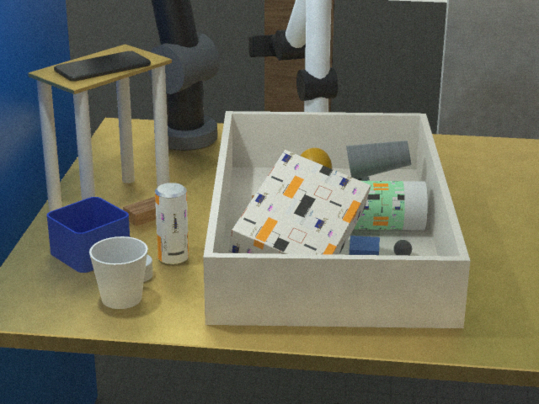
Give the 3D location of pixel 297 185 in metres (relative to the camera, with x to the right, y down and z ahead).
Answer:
(0.046, -0.027, 1.760)

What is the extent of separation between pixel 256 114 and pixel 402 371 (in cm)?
73.0

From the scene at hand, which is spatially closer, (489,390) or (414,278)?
(414,278)

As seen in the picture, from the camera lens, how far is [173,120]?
2282 mm

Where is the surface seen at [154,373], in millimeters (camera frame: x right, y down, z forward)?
(-310, 463, 2905)

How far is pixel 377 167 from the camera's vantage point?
2000mm

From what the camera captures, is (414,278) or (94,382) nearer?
(414,278)

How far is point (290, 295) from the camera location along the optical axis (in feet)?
5.39

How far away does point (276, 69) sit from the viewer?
4.39 meters

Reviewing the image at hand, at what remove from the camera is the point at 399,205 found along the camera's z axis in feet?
6.22

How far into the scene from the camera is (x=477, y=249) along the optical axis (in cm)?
189.2

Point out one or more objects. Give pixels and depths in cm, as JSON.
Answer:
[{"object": "bin", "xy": [81, 221], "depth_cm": 190.3}, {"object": "can", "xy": [172, 223], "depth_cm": 179.8}]

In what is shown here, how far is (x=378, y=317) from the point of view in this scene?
1.66 meters

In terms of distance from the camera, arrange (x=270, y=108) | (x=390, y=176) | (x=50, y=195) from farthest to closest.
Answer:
(x=270, y=108) → (x=390, y=176) → (x=50, y=195)

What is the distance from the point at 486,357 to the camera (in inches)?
62.75

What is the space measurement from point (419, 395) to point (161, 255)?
1218 mm

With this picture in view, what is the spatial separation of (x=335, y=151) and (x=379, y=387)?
913 millimetres

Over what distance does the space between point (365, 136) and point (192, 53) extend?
395 millimetres
